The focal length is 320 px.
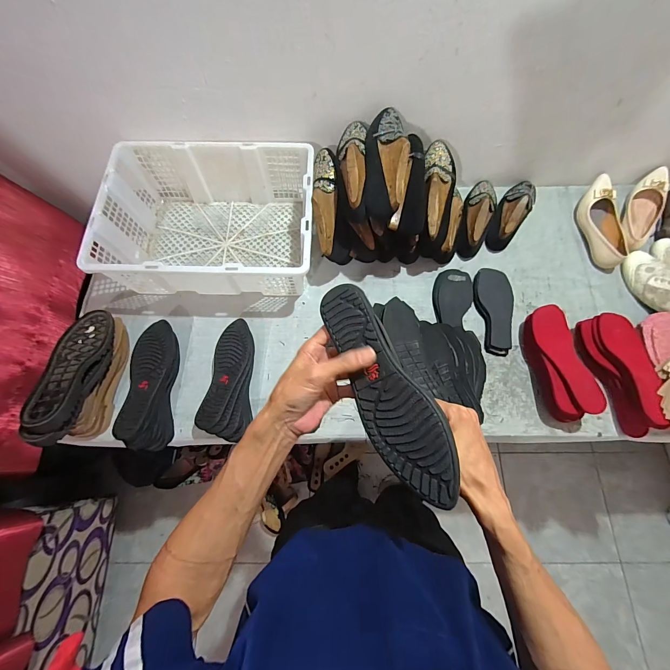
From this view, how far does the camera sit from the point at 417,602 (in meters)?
0.276

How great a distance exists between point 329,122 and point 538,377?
28.45 inches

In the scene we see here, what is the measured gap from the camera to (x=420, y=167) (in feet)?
2.222

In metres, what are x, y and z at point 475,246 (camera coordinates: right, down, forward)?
(0.343, -0.215, 0.788)

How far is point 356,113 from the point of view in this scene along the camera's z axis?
69.4cm

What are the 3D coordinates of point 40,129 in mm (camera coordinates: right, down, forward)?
(-684, -477, 750)

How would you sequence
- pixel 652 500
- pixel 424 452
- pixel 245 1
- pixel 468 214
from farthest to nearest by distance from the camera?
pixel 652 500 > pixel 468 214 > pixel 245 1 > pixel 424 452

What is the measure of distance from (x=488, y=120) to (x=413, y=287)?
1.339 ft

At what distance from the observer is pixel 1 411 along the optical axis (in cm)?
72.1

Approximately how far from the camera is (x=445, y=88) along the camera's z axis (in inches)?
26.40

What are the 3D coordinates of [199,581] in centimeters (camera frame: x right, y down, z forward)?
(-14.4, 26.2, 34.3)

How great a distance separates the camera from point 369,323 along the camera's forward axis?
366 mm

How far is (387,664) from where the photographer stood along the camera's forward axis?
0.204 m

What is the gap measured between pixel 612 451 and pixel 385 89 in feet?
5.063

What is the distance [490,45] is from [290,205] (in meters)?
0.533

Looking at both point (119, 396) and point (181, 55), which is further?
point (119, 396)

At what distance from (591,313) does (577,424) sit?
0.899ft

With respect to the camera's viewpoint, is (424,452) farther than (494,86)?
No

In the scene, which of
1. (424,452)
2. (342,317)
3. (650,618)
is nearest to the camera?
(424,452)

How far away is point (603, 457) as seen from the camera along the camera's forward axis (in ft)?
4.290

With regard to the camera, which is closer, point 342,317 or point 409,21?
point 342,317

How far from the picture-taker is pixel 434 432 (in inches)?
12.43

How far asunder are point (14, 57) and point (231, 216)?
0.473 meters
